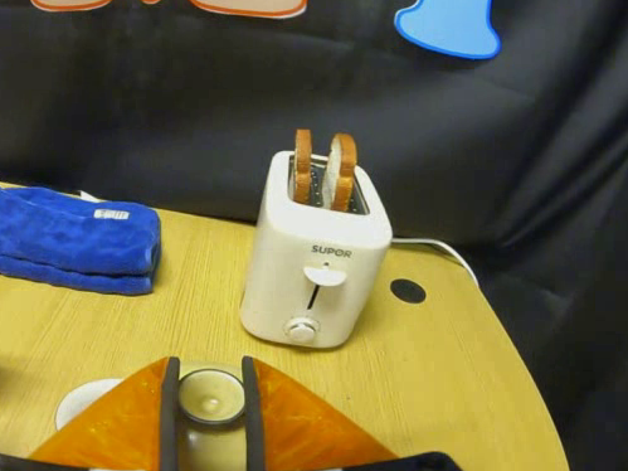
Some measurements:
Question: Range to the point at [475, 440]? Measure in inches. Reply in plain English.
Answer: Measured from the camera, the point at [475, 440] is 13.7 inches away.

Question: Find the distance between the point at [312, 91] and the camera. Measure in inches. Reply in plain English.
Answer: The camera sees the point at [312, 91] at a depth of 20.3 inches.

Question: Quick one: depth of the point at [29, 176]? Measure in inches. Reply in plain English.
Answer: The point at [29, 176] sits 21.7 inches from the camera.

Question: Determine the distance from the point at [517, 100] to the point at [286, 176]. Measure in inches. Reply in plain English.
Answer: The segment joining the point at [517, 100] and the point at [286, 176] has a length of 14.6 inches.

